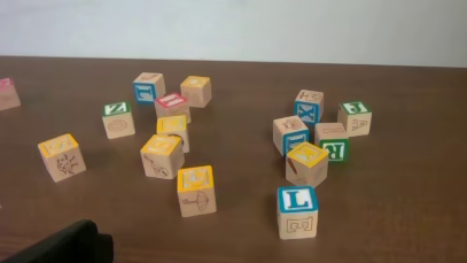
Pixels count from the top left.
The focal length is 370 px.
Q: So the gripper opens to 5 centimetres. Is the cube at (163, 157) narrow enough for it? (yes/no)
A: Yes
Q: For a robot that picked up the plain wooden block at (59, 148), which way would it carry it to reach the cube at (163, 157), left or right in the frame?
A: Right
